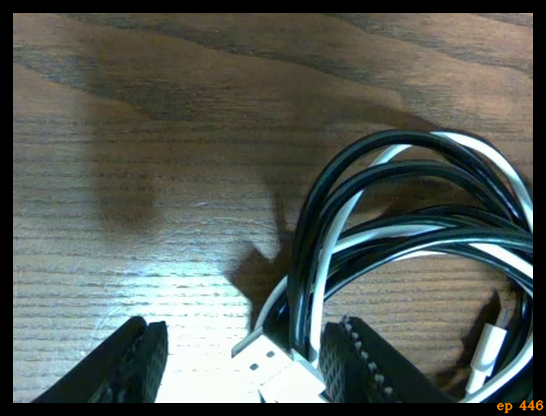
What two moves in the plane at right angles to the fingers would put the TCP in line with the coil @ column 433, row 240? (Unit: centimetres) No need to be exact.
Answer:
5 right; 1 up
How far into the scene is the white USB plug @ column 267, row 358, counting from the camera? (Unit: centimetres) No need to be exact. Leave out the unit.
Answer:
11
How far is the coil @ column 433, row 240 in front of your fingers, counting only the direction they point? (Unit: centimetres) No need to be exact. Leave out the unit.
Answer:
3
